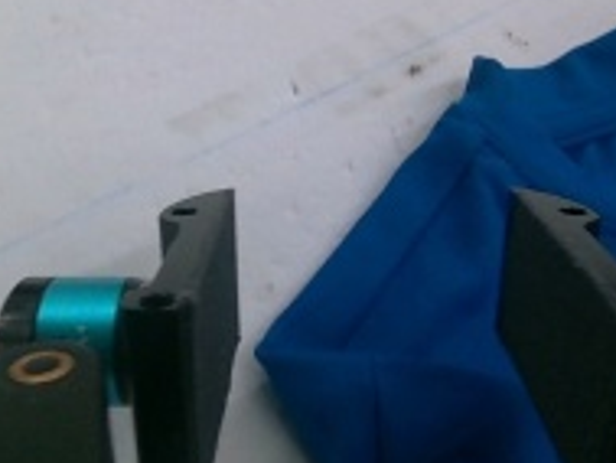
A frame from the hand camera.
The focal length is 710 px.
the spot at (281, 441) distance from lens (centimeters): 11.3
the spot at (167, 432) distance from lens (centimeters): 7.5
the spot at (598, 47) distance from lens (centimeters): 17.7
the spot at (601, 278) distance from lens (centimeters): 8.0
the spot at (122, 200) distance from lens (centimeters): 12.8
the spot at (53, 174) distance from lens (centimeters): 12.8
